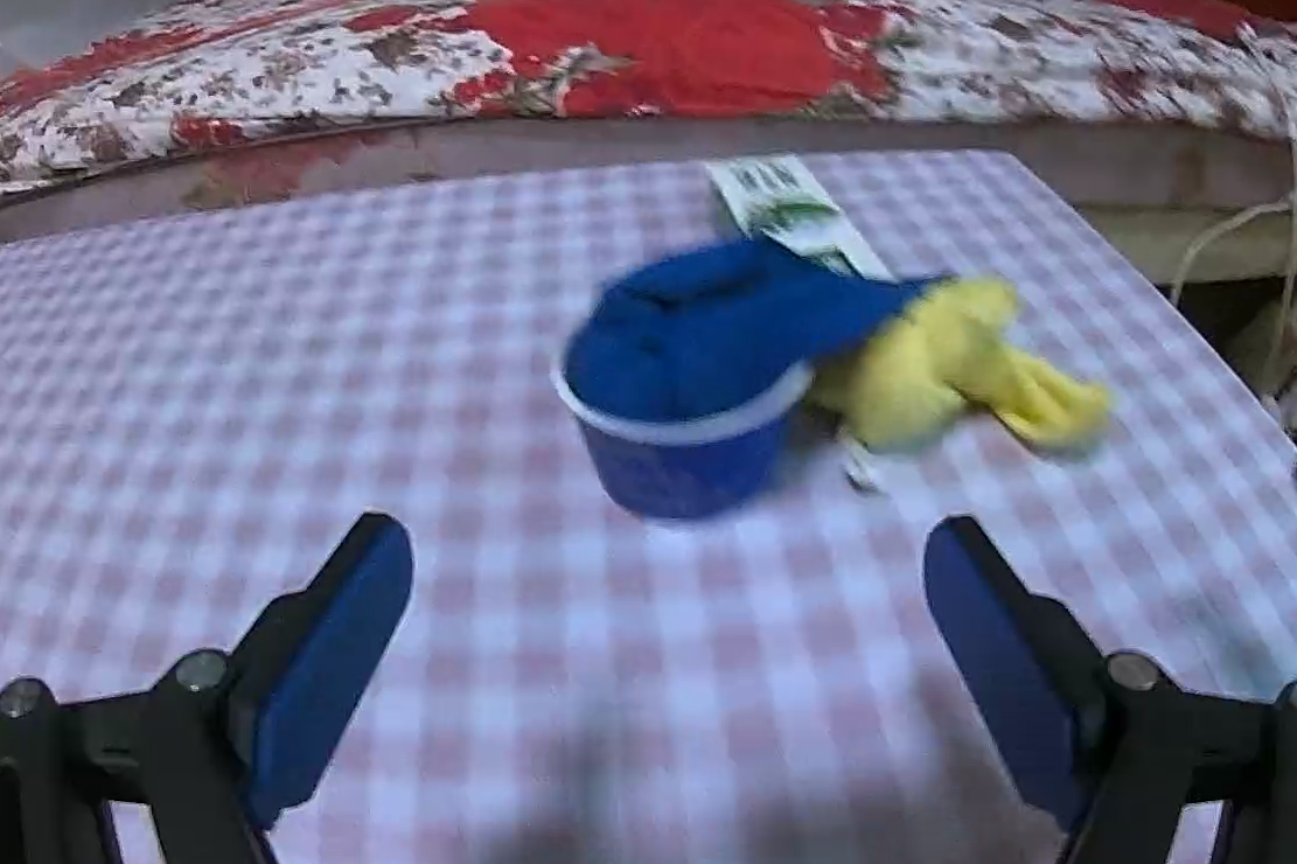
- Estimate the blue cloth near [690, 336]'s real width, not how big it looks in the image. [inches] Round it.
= 2
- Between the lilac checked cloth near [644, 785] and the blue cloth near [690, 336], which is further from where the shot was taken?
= blue cloth
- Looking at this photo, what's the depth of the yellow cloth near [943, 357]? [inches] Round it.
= 9
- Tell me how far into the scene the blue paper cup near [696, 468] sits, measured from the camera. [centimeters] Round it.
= 21
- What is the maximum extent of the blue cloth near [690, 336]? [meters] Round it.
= 0.11
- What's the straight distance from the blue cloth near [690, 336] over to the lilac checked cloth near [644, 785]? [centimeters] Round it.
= 13
